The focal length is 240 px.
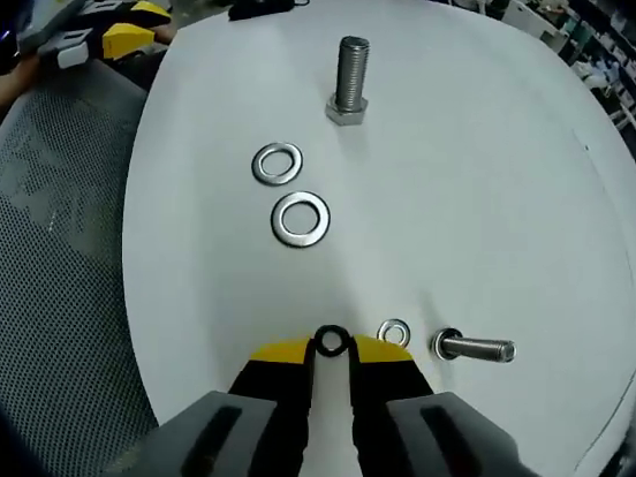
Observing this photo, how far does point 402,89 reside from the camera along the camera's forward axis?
186 millimetres

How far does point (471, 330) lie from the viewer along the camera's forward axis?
0.12 m

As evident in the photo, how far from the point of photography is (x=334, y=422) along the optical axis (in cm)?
10.9

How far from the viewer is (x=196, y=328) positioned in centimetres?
12.8

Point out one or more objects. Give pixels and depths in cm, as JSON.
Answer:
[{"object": "small washer", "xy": [332, 341], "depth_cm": 12.4}, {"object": "small stud", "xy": [475, 349], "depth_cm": 8.3}]

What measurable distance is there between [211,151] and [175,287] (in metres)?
0.10

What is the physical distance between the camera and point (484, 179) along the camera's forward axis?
15.3 cm

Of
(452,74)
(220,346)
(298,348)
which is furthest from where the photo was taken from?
(452,74)

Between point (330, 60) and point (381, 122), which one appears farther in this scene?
point (330, 60)

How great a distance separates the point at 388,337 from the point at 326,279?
1.90 inches

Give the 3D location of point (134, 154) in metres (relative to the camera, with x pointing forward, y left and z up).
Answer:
(0.177, 0.180, 0.080)

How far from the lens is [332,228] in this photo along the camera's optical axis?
0.14 meters

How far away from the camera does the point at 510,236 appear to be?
13.8 cm

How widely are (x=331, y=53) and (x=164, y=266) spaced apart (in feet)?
0.85

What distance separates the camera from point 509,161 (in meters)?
0.16

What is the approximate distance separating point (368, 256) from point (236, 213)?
8.6 cm

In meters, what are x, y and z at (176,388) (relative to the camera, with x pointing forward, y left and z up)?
(0.115, 0.091, -0.098)
